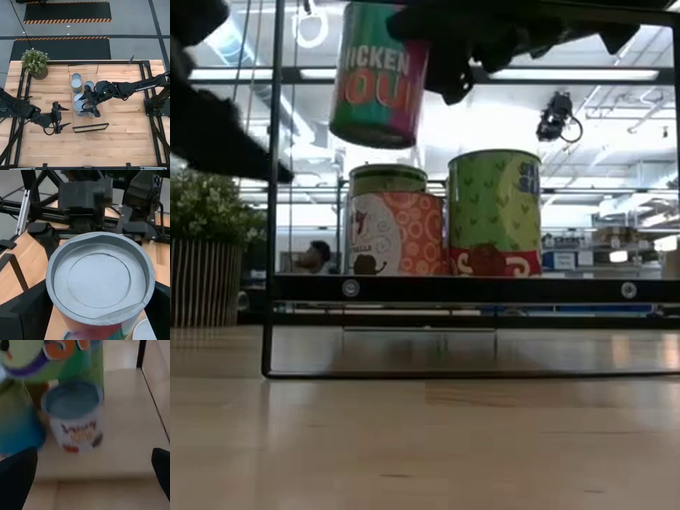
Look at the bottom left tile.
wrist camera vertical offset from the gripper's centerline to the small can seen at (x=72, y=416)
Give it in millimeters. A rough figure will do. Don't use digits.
up ten millimetres
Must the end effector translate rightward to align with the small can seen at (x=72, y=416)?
nope
